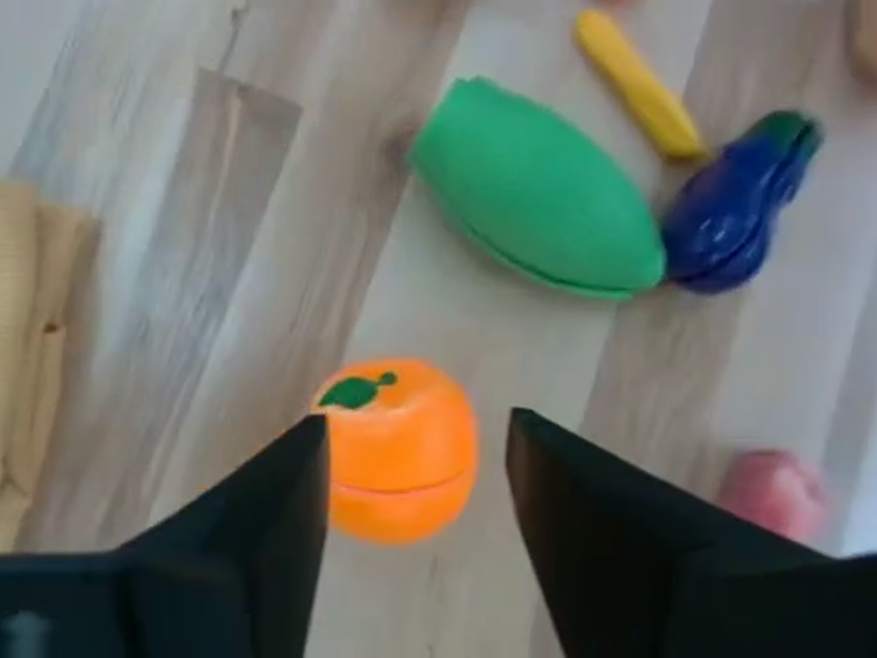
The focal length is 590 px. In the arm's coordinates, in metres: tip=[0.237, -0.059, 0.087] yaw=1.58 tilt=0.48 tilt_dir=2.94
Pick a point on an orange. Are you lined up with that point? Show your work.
Orange: at (397, 448)
Going straight down, the gripper lands at: (378, 427)
Offset right in the image ≈ 0.005 m
Offset up in the image ≈ -0.006 m
Image right, in the arm's axes = (cos(yaw), sin(yaw)) = (cos(1.58), sin(1.58)) = (-0.009, 1.000)
Image up, in the arm's axes = (-sin(yaw), cos(yaw)) = (-1.000, -0.009)
Move = offset right × image right + offset up × image up = 0.005 × (-0.009, 1.000) + (-0.006) × (-1.000, -0.009) = (0.006, 0.005) m
Target = tip + move = (0.237, -0.059) + (0.006, 0.005) = (0.243, -0.054) m
Length of the move = √(0.006² + 0.005²) = 0.008 m
Lined up (within 0.02 m)? 0.008 < 0.02, so yes
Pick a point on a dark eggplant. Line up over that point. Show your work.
Dark eggplant: at (735, 178)
Going straight down, the gripper lands at: (378, 427)
Offset right in the image ≈ 0.122 m
Offset up in the image ≈ 0.079 m
Image right, in the arm's axes = (cos(yaw), sin(yaw)) = (cos(1.58), sin(1.58)) = (-0.009, 1.000)
Image up, in the arm's axes = (-sin(yaw), cos(yaw)) = (-1.000, -0.009)
Move = offset right × image right + offset up × image up = 0.122 × (-0.009, 1.000) + 0.079 × (-1.000, -0.009) = (-0.080, 0.121) m
Target = tip + move = (0.237, -0.059) + (-0.080, 0.121) = (0.157, 0.062) m
Length of the move = √((-0.080)² + 0.121²) = 0.145 m
Lined up before the move (within 0.02 m)? 0.145 ≥ 0.02, so no
